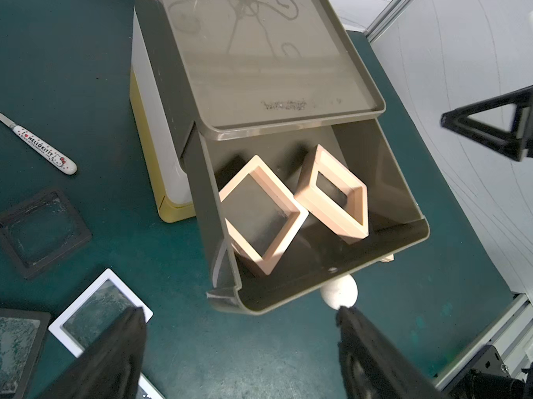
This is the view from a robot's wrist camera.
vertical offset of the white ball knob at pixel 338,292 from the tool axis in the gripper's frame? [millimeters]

76 down

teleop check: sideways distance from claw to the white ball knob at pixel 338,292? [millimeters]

73 to the right

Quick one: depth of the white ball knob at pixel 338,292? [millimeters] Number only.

199

